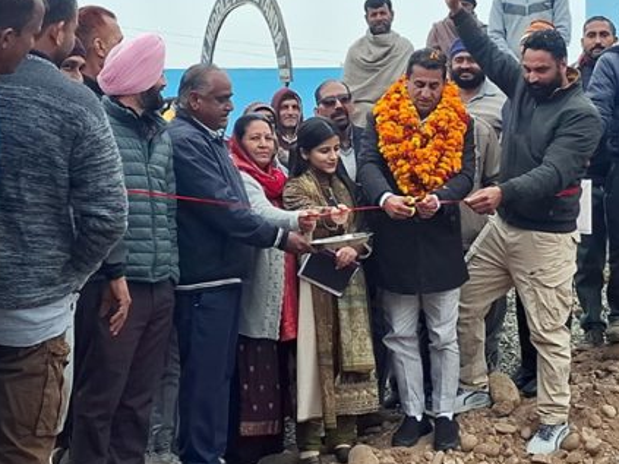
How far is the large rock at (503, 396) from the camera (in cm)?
513.3
